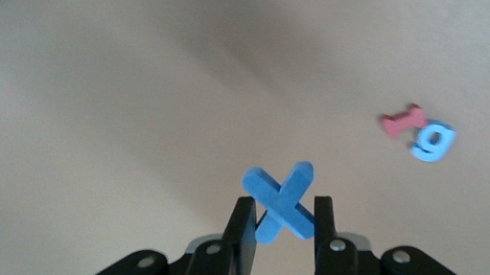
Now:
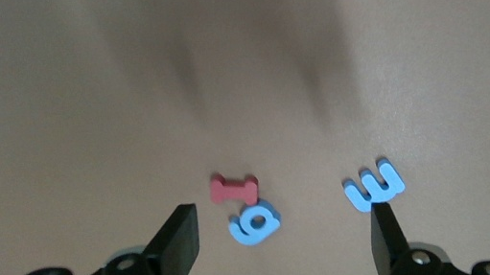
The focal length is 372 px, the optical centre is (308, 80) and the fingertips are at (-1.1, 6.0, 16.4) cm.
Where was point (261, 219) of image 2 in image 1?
[436, 135]
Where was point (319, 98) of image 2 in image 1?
[440, 12]
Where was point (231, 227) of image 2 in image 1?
[414, 152]
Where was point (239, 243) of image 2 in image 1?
[425, 162]
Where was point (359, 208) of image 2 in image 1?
out of view
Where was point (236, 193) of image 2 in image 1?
[406, 122]
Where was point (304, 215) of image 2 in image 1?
[472, 117]
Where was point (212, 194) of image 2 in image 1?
[387, 132]
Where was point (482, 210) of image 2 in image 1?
out of view
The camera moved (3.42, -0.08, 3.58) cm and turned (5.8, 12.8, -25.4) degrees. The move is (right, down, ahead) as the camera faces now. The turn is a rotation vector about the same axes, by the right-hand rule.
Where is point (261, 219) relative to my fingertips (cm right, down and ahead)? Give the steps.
In image 1: (436, 135)
Lens distortion: small
With the camera's turn undone = (436, 135) rotated by (-5.8, -12.8, 25.4) degrees = (310, 201)
Disparity in x = 310 - 261 = 49 px
Pixels from centre = 310 - 308 = 2 px
Depth = (focal length · move right - pixels from centre · move ahead) / disparity = (372 · 3.42 - 2 · 3.58) / 49 = (1272.24 - 7.16) / 49 = 1265.08 / 49 = 25.8 cm
Right of the camera = (x - centre x) · depth / focal length = (261 - 308) · 25.8 / 372 = -3.3 cm
Down from the camera = (y - centre y) · depth / focal length = (219 - 80) · 25.8 / 372 = 9.6 cm
Offset = (right, down, depth) - fingertips = (-3.3, 9.6, 25.8) - (-1.1, 6.0, 16.4) = (-2.2, 3.6, 9.4) cm
Between the fingers? no
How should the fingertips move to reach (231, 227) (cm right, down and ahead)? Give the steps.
In image 1: (414, 152)
Lens distortion: small
With the camera's turn undone = (414, 152) rotated by (-5.8, -12.8, 25.4) degrees = (284, 209)
Disparity in x = 284 - 231 = 53 px
Pixels from centre = 284 - 308 = -24 px
Depth = (focal length · move right - pixels from centre · move ahead) / disparity = (372 · 3.42 - (-24) · 3.58) / 53 = (1272.24 - (-85.92)) / 53 = 1358.16 / 53 = 25.6 cm
Right of the camera ≈ -5.4 cm
Down from the camera ≈ 10.3 cm
Offset = (right, down, depth) - fingertips = (-5.4, 10.3, 25.6) - (-1.1, 6.0, 16.4) = (-4.3, 4.3, 9.2) cm
Between the fingers? no
